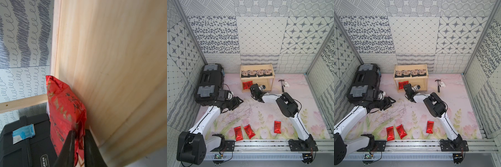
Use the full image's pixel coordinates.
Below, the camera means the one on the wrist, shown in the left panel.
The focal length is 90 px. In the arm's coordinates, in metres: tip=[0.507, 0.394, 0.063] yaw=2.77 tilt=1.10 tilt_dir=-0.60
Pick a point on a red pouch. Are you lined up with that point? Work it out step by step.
Red pouch: pixel (66, 110)
Going straight down, the gripper lands at: (91, 129)
Error right in the image ≈ -0.011 m
Error up in the image ≈ 0.023 m
Image right, in the arm's axes = (cos(yaw), sin(yaw)) = (cos(2.77), sin(2.77)) = (-0.932, 0.363)
Image up, in the arm's axes = (-sin(yaw), cos(yaw)) = (-0.363, -0.932)
Move = error right × image right + error up × image up = -0.011 × (-0.932, 0.363) + 0.023 × (-0.363, -0.932) = (0.002, -0.025) m
New position = tip + move = (0.507, 0.394) + (0.002, -0.025) = (0.509, 0.369) m
Length of the move = √(0.002² + (-0.025)²) = 0.025 m
Lined up (within 0.02 m)? 0.025 ≥ 0.02, so no
